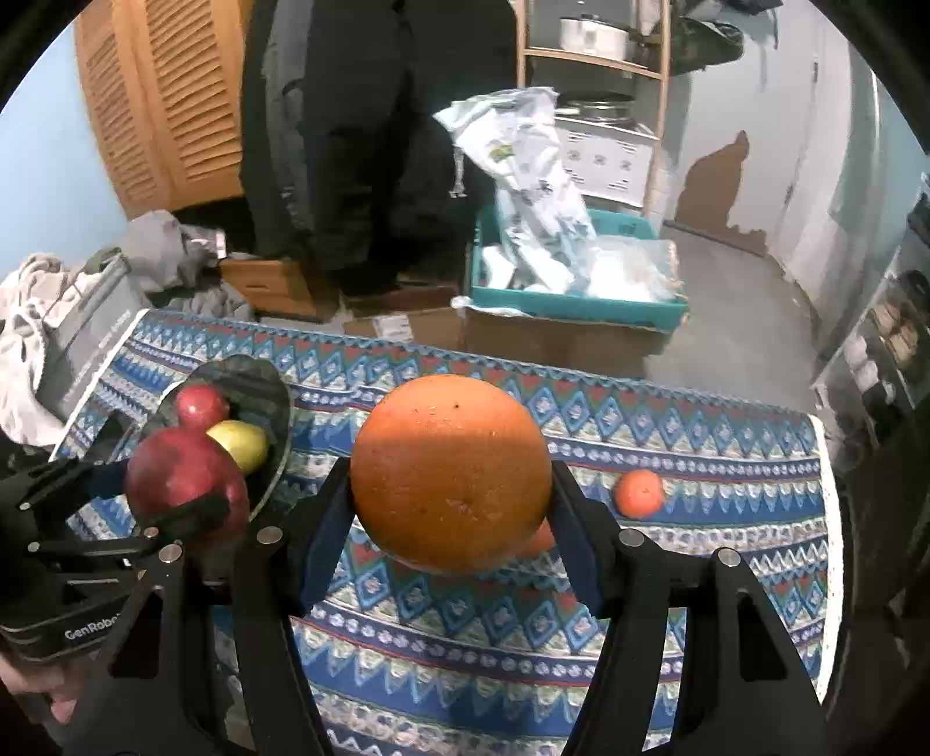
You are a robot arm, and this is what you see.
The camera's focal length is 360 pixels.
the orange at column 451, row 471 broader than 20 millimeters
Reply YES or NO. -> YES
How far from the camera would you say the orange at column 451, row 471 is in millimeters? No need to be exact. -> 90
